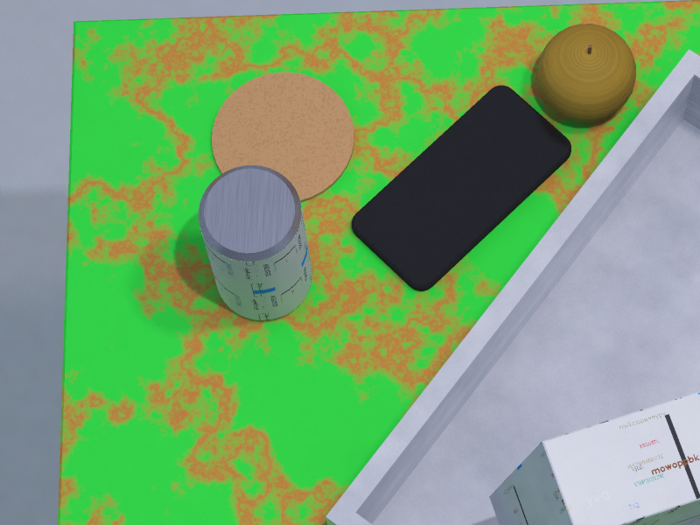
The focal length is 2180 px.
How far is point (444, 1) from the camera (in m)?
2.614
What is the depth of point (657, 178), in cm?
150.5
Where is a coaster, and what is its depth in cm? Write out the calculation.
Pixel: (286, 130)
Edges: (219, 108), (350, 155)
Apparent size = √((350 - 219)² + (155 - 108)²) = 139 px
Real size ≈ 10.0 cm
Depth = focal length · real size / apparent size = 2180 · 10.0 / 139 = 156.8 cm
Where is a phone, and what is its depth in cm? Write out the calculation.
Pixel: (461, 187)
Edges: (383, 260), (538, 114)
Apparent size = √((538 - 383)² + (260 - 114)²) = 213 px
Real size ≈ 15.3 cm
Depth = focal length · real size / apparent size = 2180 · 15.3 / 213 = 156.6 cm
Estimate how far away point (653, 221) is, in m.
1.494
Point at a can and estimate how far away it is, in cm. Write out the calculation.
Pixel: (256, 241)
Edges: (207, 253), (305, 232)
Apparent size = √((305 - 207)² + (253 - 232)²) = 100 px
Real size ≈ 6.4 cm
Depth = focal length · real size / apparent size = 2180 · 6.4 / 100 = 139.5 cm
